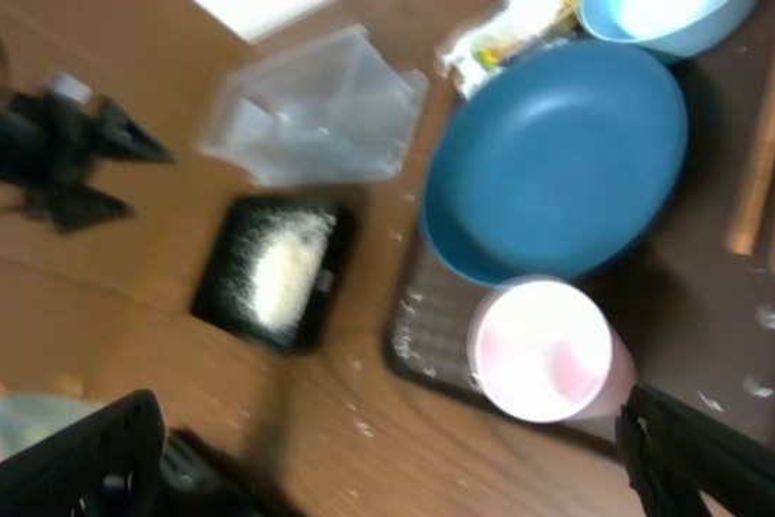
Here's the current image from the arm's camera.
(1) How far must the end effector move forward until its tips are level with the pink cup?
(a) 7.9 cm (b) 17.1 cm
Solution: b
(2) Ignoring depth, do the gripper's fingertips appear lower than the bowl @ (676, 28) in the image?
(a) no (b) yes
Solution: b
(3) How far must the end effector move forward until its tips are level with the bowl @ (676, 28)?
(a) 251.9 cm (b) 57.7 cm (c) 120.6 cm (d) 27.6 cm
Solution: d
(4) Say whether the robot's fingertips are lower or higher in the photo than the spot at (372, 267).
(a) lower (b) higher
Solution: a
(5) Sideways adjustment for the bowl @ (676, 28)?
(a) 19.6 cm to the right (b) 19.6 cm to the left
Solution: a
